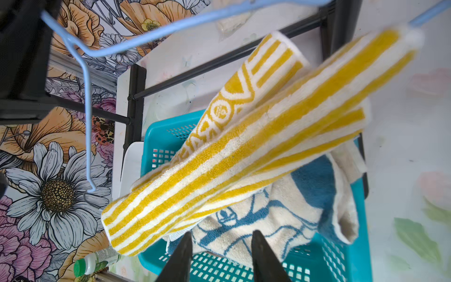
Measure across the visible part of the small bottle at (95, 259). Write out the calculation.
Physical size ~ 5.1 cm
Edge pixels: (92, 253), (100, 269)
Size in the image = sqrt((100 - 92)**2 + (269 - 253)**2) = 18 px
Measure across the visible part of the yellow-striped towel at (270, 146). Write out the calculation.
Physical size ~ 7.3 cm
Edge pixels: (249, 110), (287, 173)
Size in the image = sqrt((287 - 249)**2 + (173 - 110)**2) = 74 px
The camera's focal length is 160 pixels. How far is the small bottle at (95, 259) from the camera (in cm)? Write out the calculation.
Distance = focal length * physical size / size in the image = 160 * 5.1 / 18 = 45.3 cm
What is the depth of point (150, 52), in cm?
56.9
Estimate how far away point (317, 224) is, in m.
0.174
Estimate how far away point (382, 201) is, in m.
0.217
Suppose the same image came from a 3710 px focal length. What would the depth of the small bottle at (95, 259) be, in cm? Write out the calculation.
Distance = focal length * physical size / size in the image = 3710 * 5.1 / 18 = 1051.2 cm
